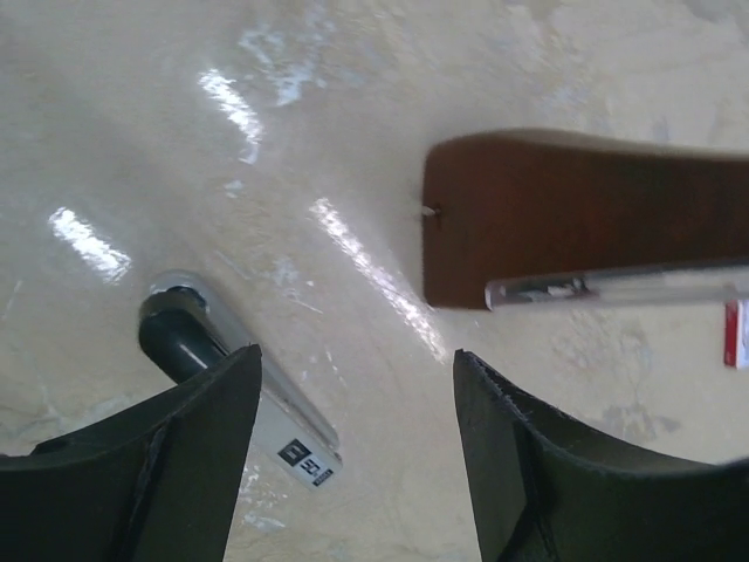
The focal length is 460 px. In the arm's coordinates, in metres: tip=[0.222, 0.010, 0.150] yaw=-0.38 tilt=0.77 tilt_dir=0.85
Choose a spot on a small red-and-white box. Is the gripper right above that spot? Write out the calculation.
Small red-and-white box: at (732, 356)
Spot straight below the gripper: (295, 296)
Offset right in the image: about 0.383 m
Offset up in the image: about -0.070 m
Image right, in the arm's axes = (cos(yaw), sin(yaw)) = (cos(-0.38), sin(-0.38)) = (0.929, -0.371)
Image up, in the arm's axes = (-sin(yaw), cos(yaw)) = (0.371, 0.929)
Move = offset right * image right + offset up * image up = 0.383 * (0.929, -0.371) + (-0.070) * (0.371, 0.929) = (0.330, -0.207) m
Target = tip + move = (0.222, 0.010) + (0.330, -0.207) = (0.552, -0.197) m
Length of the move = sqrt(0.330^2 + (-0.207)^2) = 0.390 m
Lined up (within 0.02 m)? 0.390 >= 0.02, so no
